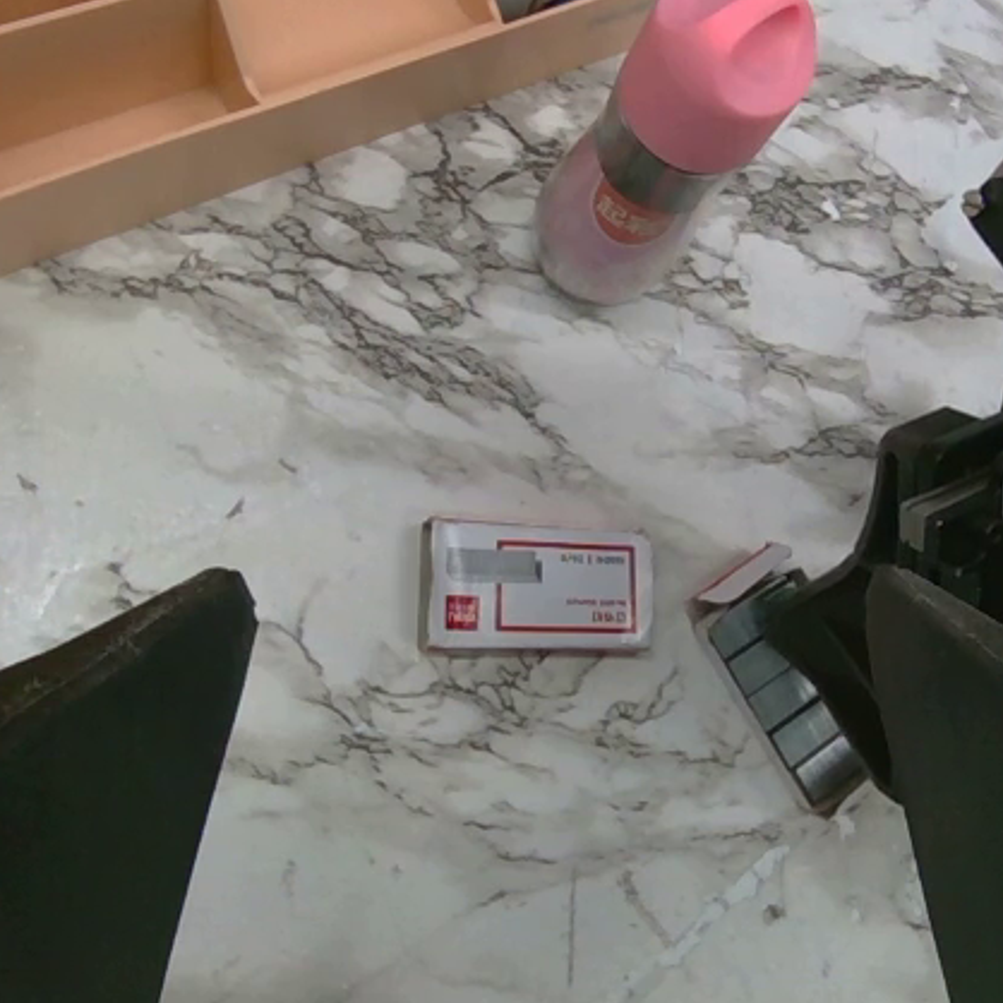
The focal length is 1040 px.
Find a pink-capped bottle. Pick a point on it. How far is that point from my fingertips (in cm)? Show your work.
Where the fingertips would meet: pixel (556, 595), depth ≈ 14.9 cm
Pink-capped bottle: pixel (721, 61), depth ≈ 23.4 cm
Forward = object depth - fingertip depth = 23.4 - 14.9 = 8.5 cm
Right of the fingertips ≈ 3.3 cm
Down from the fingertips ≈ -11.0 cm
Distance = sqrt(forward^2 + right^2 + down^2) = sqrt(8.5^2 + 3.3^2 + (-11.0)^2) = 14.3 cm
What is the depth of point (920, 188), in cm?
41.3
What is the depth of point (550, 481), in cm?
33.5
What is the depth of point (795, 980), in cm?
32.2
